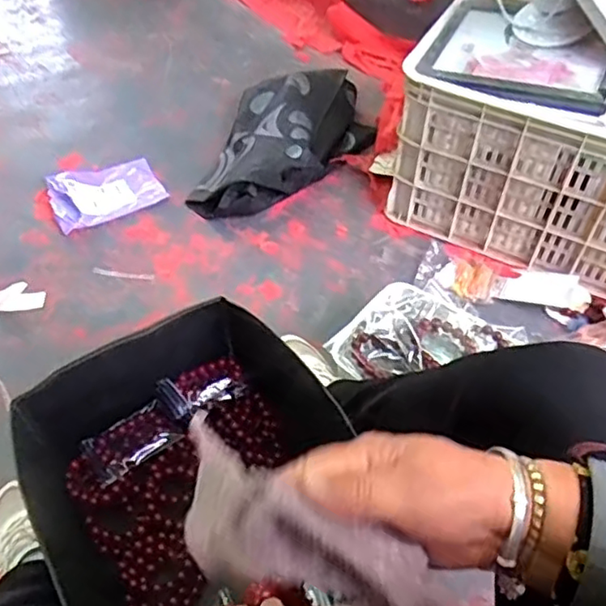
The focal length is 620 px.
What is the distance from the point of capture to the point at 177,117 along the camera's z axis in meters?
1.44

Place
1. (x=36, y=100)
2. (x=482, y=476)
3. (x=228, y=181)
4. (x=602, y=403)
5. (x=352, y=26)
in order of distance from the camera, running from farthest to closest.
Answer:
1. (x=352, y=26)
2. (x=36, y=100)
3. (x=228, y=181)
4. (x=602, y=403)
5. (x=482, y=476)

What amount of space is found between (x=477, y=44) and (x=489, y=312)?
0.43 m

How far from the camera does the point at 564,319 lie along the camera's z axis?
1031mm

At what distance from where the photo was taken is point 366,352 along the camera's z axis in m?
0.84

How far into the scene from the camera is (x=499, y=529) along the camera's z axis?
0.30 metres

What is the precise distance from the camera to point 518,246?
1093 mm

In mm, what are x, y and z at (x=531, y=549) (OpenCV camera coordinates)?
(113, 123, 308)

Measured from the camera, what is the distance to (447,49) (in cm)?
101.1

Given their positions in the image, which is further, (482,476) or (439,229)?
(439,229)

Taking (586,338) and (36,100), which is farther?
(36,100)

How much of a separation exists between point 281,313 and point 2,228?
22.15 inches

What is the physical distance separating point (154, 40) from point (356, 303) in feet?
3.46

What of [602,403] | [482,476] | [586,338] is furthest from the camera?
[586,338]

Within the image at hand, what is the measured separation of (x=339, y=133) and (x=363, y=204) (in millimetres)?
191

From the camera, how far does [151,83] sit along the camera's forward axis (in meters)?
1.54

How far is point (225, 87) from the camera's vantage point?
1.52m

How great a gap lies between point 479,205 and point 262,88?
0.57 m

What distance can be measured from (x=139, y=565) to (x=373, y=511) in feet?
1.82

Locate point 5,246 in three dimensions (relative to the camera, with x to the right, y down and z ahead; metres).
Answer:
(-0.539, -0.102, 1.124)

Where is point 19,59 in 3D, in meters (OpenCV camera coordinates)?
(-0.729, -0.625, 1.593)

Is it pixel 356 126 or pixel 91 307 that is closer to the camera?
pixel 91 307

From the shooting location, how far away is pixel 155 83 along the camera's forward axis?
1.54 metres
